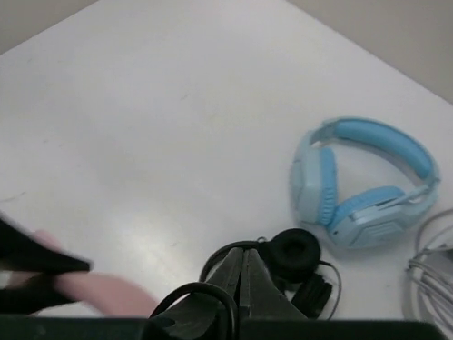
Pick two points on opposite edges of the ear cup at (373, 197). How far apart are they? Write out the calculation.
True size ≈ 8.7 cm
Opposite edges: (334, 216), (397, 187)
Size in the image = sqrt((397 - 334)^2 + (216 - 187)^2) = 69 px
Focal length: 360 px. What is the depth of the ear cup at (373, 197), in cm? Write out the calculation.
Depth = focal length * true size / size in the image = 360 * 8.7 / 69 = 45.4 cm
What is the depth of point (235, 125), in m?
0.583
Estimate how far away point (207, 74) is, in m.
0.627
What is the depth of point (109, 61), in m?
0.629
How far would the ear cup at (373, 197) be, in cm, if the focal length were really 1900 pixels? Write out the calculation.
Depth = focal length * true size / size in the image = 1900 * 8.7 / 69 = 239.6 cm
